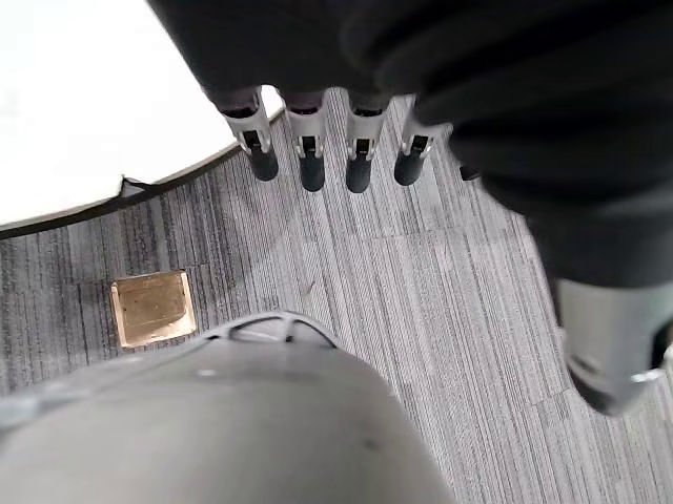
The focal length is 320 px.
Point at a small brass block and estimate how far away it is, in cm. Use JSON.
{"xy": [154, 309], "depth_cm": 46.7}
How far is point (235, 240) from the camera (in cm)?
54.2
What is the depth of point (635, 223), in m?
0.053
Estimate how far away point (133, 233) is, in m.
0.483
